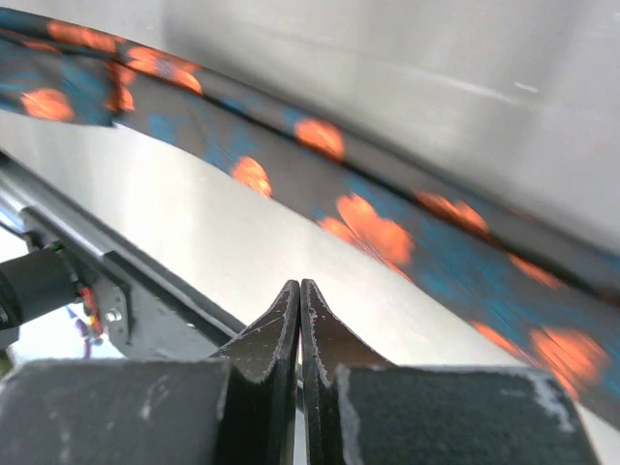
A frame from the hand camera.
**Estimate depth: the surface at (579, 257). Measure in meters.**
0.132

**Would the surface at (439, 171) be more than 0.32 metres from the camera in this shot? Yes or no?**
no

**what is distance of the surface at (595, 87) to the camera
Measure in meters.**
0.116

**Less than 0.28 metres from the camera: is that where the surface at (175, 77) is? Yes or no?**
yes

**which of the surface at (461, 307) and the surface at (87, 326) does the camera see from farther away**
surface at (87, 326)

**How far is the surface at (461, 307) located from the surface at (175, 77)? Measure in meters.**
0.169

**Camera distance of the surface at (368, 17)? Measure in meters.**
0.148

